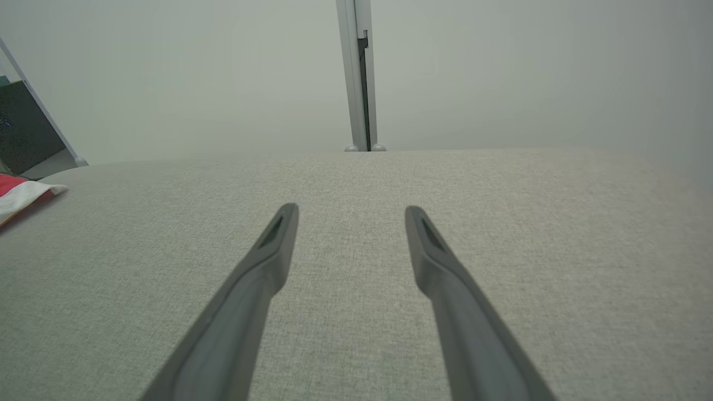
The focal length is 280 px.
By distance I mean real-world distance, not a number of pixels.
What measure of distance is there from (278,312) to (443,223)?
0.156 metres

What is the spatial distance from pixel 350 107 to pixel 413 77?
0.522 feet

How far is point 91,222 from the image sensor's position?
1.018 feet

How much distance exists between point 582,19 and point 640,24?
10.7cm

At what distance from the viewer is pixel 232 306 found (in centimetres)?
6.5

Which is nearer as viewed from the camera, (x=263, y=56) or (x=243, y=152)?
(x=263, y=56)

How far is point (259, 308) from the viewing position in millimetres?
70

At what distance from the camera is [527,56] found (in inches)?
21.09

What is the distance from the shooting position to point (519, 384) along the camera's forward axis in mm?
50

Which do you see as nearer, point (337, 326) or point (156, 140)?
point (337, 326)

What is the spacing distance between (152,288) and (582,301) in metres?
0.319

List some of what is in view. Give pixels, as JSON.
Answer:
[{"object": "garment", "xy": [23, 196]}]

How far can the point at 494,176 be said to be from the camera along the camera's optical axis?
308 mm

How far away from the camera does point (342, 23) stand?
0.565 m

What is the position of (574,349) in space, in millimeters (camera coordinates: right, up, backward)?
(127, -89, -152)

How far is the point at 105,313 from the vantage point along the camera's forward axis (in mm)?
203

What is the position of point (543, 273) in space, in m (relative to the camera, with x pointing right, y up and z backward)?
(0.137, -0.056, -0.194)

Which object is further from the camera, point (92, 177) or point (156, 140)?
point (156, 140)
